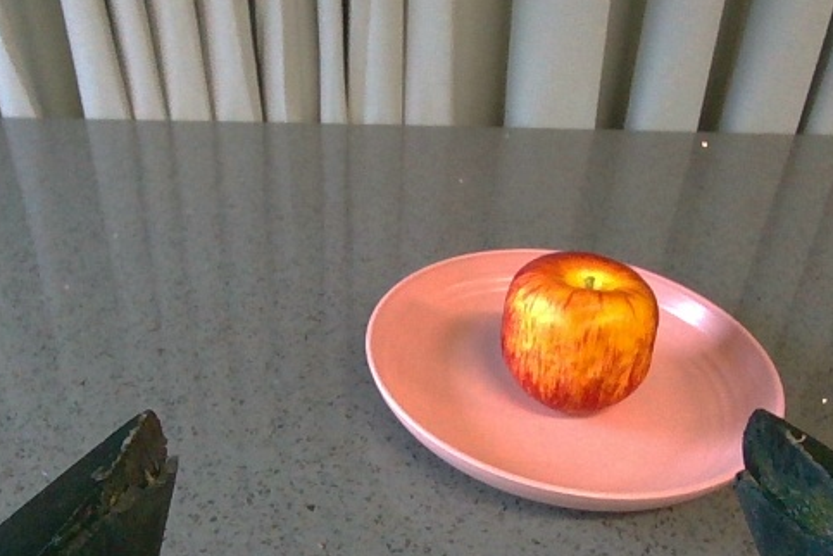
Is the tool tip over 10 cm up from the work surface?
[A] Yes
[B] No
A
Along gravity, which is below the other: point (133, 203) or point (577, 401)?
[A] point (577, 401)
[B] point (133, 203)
B
